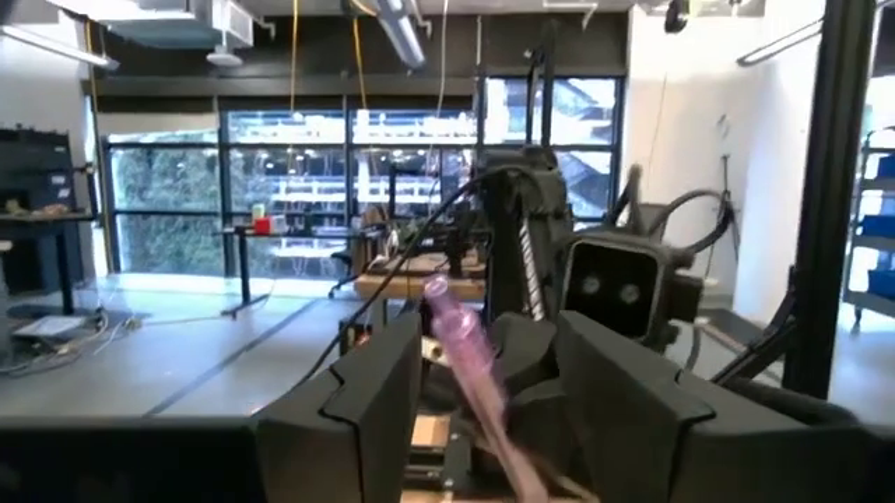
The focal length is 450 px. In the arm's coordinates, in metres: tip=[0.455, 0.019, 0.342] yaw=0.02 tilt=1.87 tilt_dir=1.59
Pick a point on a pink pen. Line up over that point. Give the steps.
Pink pen: pixel (457, 330)
Spot straight below the gripper: (491, 375)
Gap right in the picture: about -0.008 m
Gap up in the picture: about -0.013 m (as if seen from straight overhead; perspective puts the point's pixel above the landing spot)
Picture right, in the arm's axes = (cos(yaw), sin(yaw)) = (cos(0.02), sin(0.02)) = (1.000, 0.020)
Picture up, in the arm's axes = (-sin(yaw), cos(yaw)) = (-0.020, 1.000)
Move = gap right * picture right + gap up * picture up = -0.008 * (1.000, 0.020) + (-0.013) * (-0.020, 1.000) = (-0.008, -0.013) m
Target = tip + move = (0.455, 0.019) + (-0.008, -0.013) = (0.447, 0.006) m
Length of the move = sqrt((-0.008)^2 + (-0.013)^2) = 0.015 m
Lined up already (within 0.02 m)? 0.015 < 0.02, so yes
